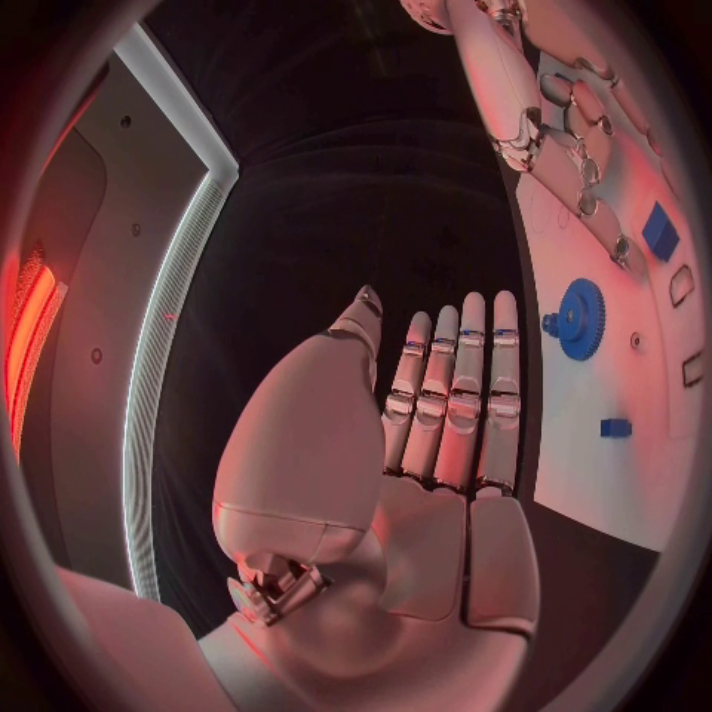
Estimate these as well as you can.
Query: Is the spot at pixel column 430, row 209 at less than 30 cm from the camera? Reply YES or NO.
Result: NO
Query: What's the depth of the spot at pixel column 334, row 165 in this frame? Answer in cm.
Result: 74.9 cm
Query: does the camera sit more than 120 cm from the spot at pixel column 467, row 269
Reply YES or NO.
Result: NO
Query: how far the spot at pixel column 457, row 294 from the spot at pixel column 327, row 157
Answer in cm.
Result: 80.8 cm
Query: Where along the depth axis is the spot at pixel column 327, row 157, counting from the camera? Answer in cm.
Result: 78.3 cm
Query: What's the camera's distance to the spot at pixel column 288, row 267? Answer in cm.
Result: 68.4 cm
